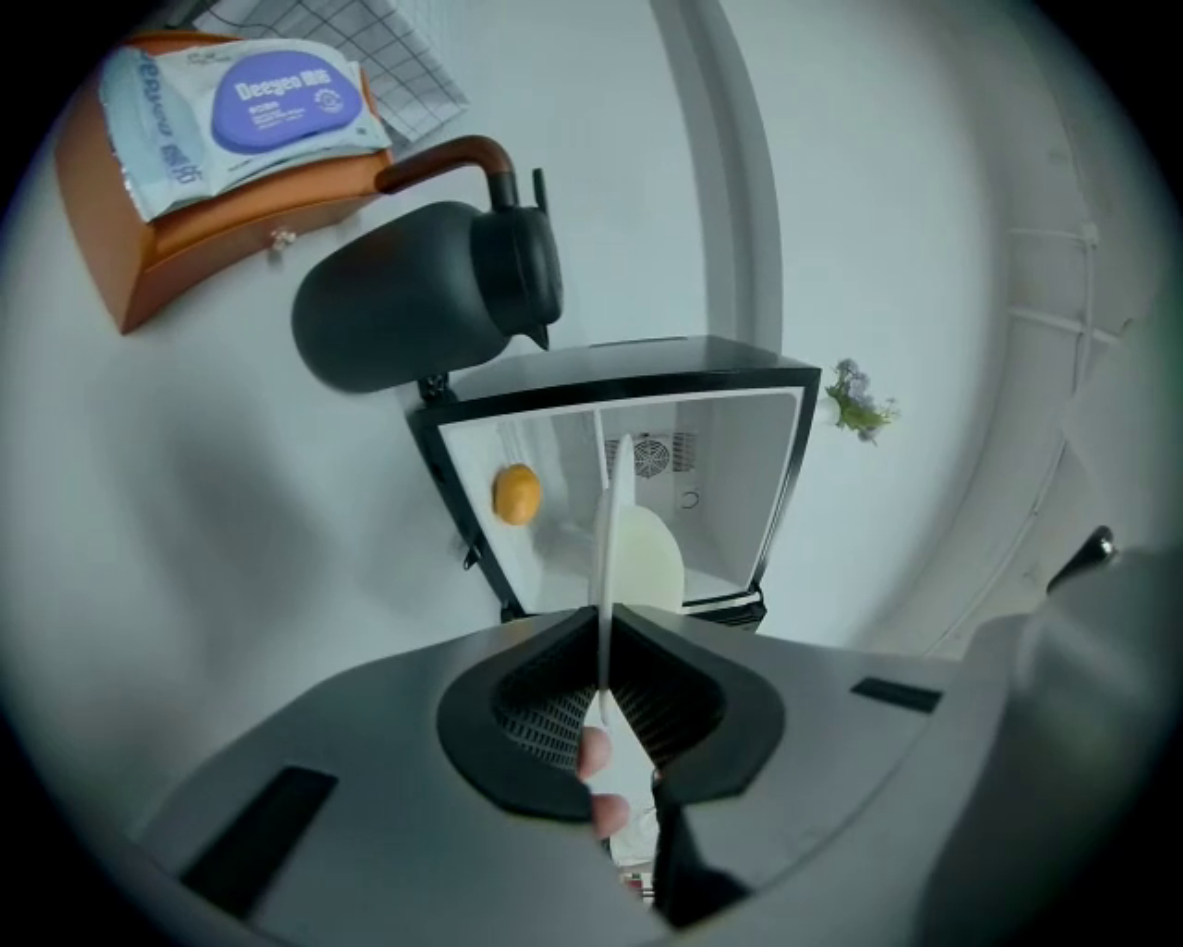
Work out which of the black jug at pixel [429, 295] and the orange fruit at pixel [514, 489] is closer to the camera.
(A) the orange fruit
(B) the black jug
Answer:
(B)
Across, is the orange fruit at pixel [514, 489] bigger than 0.032 m?
(A) No
(B) Yes
Answer:
(B)
